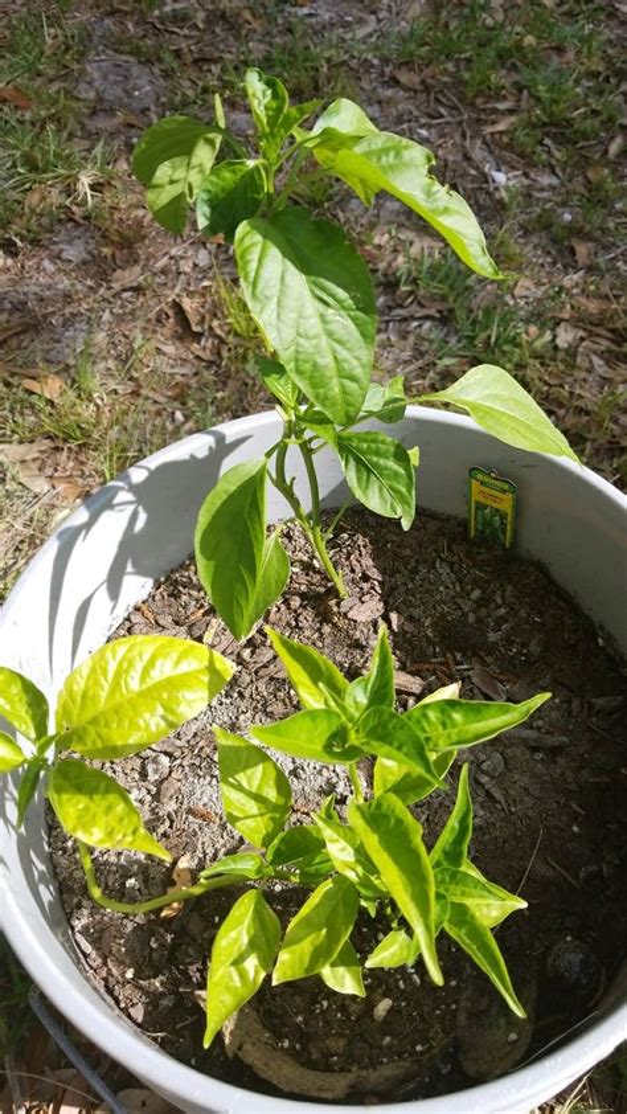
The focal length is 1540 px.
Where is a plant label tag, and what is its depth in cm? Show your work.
Position in the image: (491, 507)
Edge pixels: (484, 469), (499, 544)
Size in pixels = sqrt((499 - 484)^2 + (544 - 469)^2) = 76 px
True size: about 3.9 cm
Distance = focal length * true size / size in pixels = 1540 * 3.9 / 76 = 79.0 cm
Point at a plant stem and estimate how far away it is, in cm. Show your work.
Position in the image: (316, 525)
Edge pixels: (302, 441), (340, 598)
Size in pixels = sqrt((340 - 302)^2 + (598 - 441)^2) = 162 px
True size: about 8.0 cm
Distance = focal length * true size / size in pixels = 1540 * 8.0 / 162 = 76.0 cm
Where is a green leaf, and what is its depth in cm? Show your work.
Position in the image: (310, 306)
Edge pixels: (273, 213), (355, 417)
Size in pixels = sqrt((355 - 273)^2 + (417 - 213)^2) = 220 px
True size: about 8.7 cm
Distance = focal length * true size / size in pixels = 1540 * 8.7 / 220 = 60.9 cm
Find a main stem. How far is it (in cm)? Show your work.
Position in the image: (298, 508)
Edge pixels: (286, 422), (340, 598)
Size in pixels = sqrt((340 - 286)^2 + (598 - 422)^2) = 184 px
True size: about 9.0 cm
Distance = focal length * true size / size in pixels = 1540 * 9.0 / 184 = 75.3 cm
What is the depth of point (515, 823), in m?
0.740
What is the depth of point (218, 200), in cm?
63.5
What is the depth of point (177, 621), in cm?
80.1
